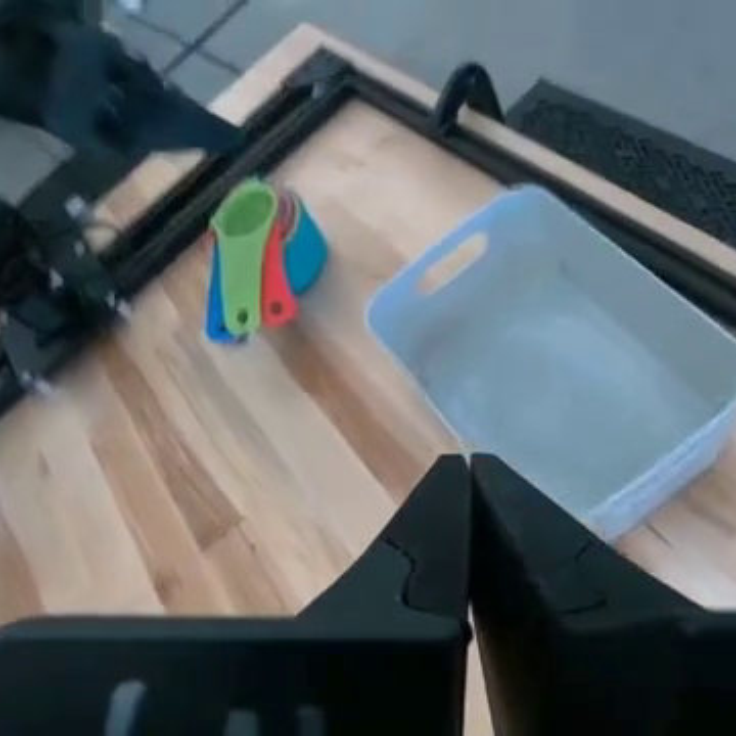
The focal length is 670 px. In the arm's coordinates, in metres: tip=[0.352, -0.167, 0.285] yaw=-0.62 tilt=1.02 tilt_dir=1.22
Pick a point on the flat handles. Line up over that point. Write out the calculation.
Flat handles: pixel (240, 277)
Going straight down, the gripper lands at: (650, 711)
Error right in the picture ≈ -0.226 m
Error up in the picture ≈ 0.294 m
Picture right, in the arm's axes = (cos(yaw), sin(yaw)) = (cos(-0.62), sin(-0.62)) = (0.814, -0.581)
Picture up, in the arm's axes = (-sin(yaw), cos(yaw)) = (0.581, 0.814)
Move = error right · picture right + error up · picture up = -0.226 · (0.814, -0.581) + 0.294 · (0.581, 0.814) = (-0.013, 0.371) m
Goal = tip + move = (0.352, -0.167) + (-0.013, 0.371) = (0.339, 0.204) m
Length of the move = √((-0.013)² + 0.371²) = 0.371 m
Already lined up (within 0.02 m)? 0.371 ≥ 0.02, so no
